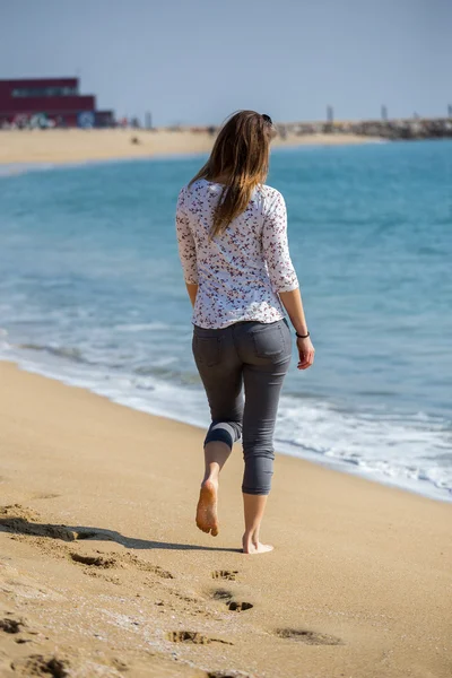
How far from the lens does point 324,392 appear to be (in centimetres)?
1349

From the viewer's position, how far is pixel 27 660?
421cm

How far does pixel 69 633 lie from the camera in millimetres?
4621

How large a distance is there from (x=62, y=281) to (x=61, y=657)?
22.8 meters

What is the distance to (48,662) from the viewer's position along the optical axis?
4.20 m

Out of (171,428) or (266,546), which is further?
(171,428)

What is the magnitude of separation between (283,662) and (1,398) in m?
7.49

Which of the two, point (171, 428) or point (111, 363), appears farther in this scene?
point (111, 363)

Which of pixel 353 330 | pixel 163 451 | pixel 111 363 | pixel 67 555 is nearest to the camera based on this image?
pixel 67 555

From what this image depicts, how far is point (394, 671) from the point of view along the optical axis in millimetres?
4991

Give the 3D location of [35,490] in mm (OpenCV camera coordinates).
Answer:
(-861, 687, 7934)

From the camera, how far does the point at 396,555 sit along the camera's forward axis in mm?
7192

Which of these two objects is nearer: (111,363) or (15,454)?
(15,454)

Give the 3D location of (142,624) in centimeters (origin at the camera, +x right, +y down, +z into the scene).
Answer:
(-24, 83, 509)

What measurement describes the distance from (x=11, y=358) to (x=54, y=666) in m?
11.7

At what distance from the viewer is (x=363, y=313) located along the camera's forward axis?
20757mm

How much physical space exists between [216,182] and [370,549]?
178cm

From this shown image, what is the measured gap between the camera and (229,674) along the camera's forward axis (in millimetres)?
4497

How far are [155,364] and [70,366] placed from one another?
75 cm

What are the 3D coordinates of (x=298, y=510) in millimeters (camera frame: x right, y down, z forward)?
(346, 812, 8323)

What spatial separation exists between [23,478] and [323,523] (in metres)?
1.45

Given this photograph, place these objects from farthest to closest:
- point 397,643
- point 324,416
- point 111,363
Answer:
point 111,363 → point 324,416 → point 397,643

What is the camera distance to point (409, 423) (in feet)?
39.1
